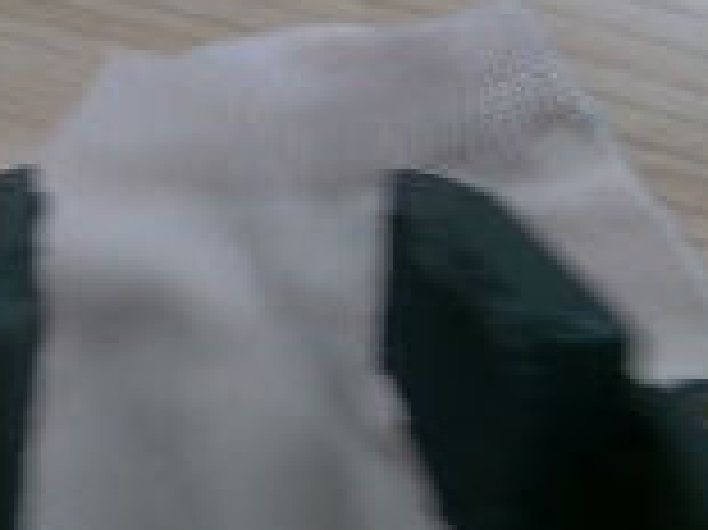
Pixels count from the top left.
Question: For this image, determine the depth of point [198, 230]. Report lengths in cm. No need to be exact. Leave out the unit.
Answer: 14

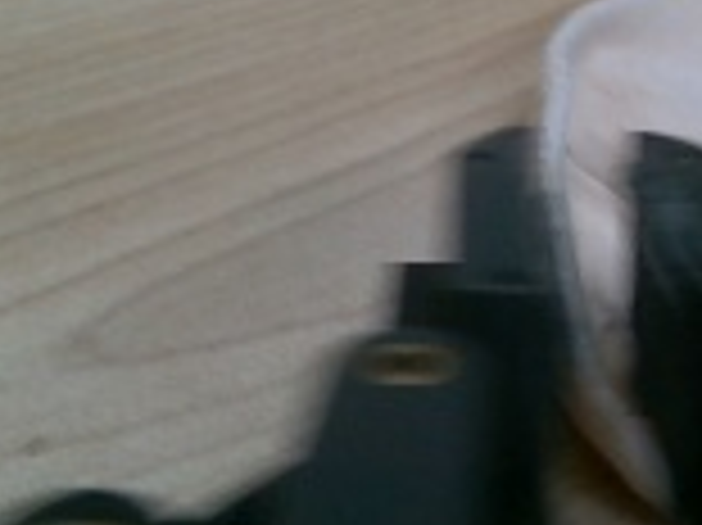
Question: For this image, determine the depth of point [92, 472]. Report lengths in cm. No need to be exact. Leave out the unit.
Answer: 10

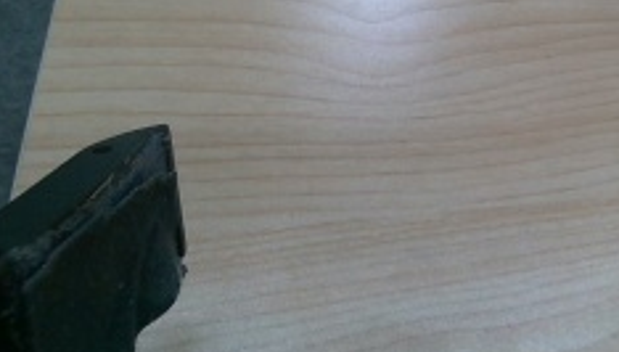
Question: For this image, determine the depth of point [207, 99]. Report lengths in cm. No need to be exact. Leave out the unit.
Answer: 16

